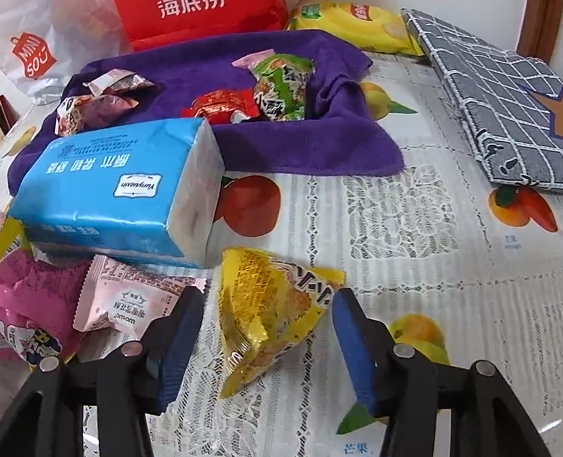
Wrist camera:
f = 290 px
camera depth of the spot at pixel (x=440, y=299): 15.3 centimetres.
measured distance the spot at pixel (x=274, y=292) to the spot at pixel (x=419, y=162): 16.3 centimetres.
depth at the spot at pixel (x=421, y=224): 18.1 centimetres.
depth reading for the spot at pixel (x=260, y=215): 19.7 centimetres.
